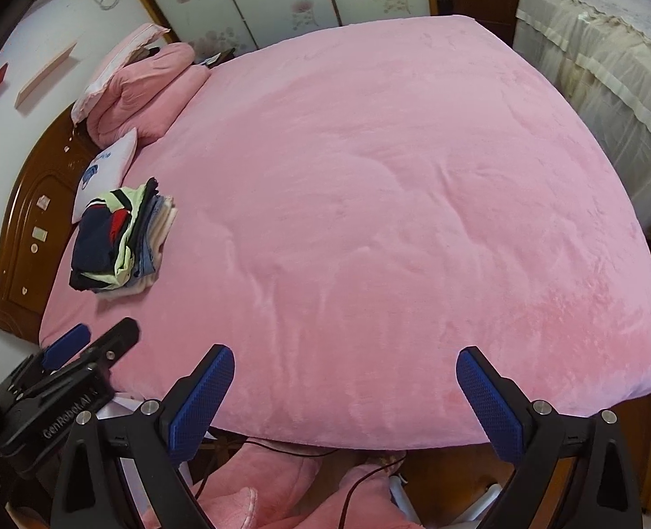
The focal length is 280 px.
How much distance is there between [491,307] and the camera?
38.8 cm

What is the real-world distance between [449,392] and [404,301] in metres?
0.169

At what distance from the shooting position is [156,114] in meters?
1.104

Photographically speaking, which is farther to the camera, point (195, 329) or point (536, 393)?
point (195, 329)

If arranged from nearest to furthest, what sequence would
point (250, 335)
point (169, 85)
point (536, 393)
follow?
point (536, 393) → point (250, 335) → point (169, 85)

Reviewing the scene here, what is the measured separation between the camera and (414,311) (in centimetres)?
43.2

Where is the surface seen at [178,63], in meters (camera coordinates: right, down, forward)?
(-0.912, -1.224, 1.158)

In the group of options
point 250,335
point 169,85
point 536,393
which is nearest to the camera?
point 536,393

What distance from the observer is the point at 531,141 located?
50.0 cm

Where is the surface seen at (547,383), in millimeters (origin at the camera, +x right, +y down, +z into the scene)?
(360, 194, 307)

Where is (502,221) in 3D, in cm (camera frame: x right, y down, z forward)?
(32.9, -8.2, 43.4)

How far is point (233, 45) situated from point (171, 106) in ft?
5.298

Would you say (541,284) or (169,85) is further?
(169,85)

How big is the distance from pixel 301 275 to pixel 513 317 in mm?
384

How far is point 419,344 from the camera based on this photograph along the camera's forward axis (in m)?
0.405

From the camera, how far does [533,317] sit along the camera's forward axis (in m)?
0.357

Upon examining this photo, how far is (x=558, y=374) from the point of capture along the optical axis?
0.306 m

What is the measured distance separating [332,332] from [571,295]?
1.473 feet

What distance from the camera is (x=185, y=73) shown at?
1.236 meters

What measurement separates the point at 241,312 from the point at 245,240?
0.165 meters

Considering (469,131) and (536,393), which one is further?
(469,131)

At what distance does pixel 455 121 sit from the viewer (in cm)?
57.7

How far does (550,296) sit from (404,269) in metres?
0.279
